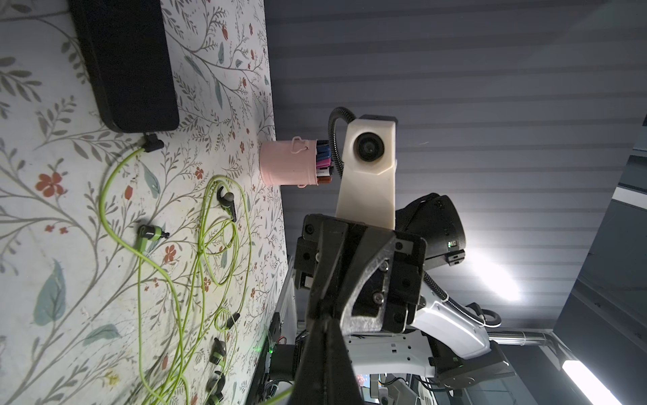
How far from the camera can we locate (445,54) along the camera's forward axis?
1.804 feet

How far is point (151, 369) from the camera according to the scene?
19.5cm

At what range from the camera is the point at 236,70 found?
35.9cm

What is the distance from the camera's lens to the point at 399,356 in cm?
43.4

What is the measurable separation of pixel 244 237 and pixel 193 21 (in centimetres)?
27.9

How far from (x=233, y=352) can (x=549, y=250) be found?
912 mm

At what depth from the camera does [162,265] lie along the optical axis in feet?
0.684

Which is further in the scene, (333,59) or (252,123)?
(333,59)

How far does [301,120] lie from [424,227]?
48.1 centimetres

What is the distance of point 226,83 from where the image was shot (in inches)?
12.92

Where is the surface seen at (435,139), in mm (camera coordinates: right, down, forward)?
(305, -160, 614)

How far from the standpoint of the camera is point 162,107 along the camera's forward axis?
19.9 centimetres

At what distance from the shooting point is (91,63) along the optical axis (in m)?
0.145

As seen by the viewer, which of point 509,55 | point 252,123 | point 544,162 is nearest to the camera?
point 252,123

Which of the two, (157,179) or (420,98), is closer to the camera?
(157,179)

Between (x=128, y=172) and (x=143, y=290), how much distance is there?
0.298 ft

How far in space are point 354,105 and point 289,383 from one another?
2.033 feet

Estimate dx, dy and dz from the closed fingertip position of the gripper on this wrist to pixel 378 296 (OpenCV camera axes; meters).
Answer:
(0.037, 0.008, 0.056)

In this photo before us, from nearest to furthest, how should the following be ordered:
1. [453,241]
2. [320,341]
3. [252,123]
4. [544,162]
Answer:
[320,341]
[453,241]
[252,123]
[544,162]

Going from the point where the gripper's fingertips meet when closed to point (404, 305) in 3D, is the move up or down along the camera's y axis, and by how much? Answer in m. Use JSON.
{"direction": "down", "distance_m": 0.021}

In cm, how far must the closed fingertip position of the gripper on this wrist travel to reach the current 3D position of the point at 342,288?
2.2

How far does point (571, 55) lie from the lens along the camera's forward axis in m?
0.533

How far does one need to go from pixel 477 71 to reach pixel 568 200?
1.463ft

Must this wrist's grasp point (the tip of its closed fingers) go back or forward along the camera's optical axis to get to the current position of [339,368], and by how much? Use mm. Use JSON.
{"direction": "back", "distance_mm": 27}

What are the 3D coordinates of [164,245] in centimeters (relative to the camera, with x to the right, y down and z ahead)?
(-14.7, 3.7, 21.1)

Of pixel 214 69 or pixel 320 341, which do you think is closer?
pixel 320 341

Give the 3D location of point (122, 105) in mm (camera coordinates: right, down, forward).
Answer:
(-145, -66, 164)
